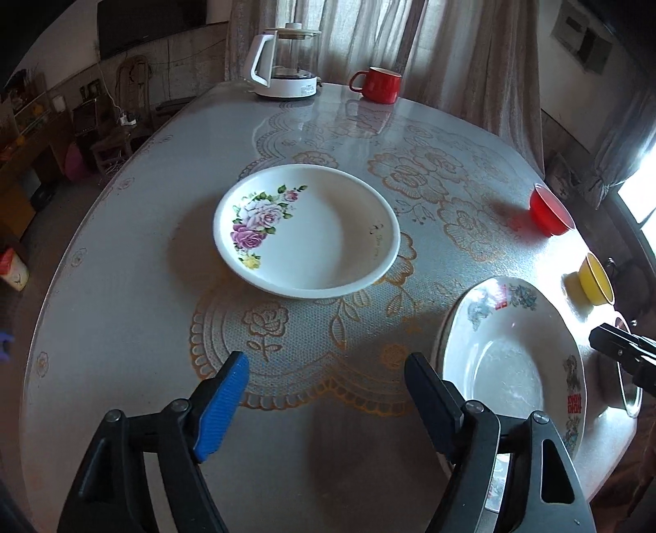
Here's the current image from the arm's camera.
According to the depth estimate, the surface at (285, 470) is 12.4 centimetres from the camera.
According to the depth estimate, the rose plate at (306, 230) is 21.8 centimetres from the camera.
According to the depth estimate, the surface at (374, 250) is 21.3 centimetres from the camera.
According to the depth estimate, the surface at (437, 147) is 39.0 centimetres from the camera.
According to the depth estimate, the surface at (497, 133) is 116.5 centimetres from the camera.
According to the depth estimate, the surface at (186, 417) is 6.7 centimetres from the camera.
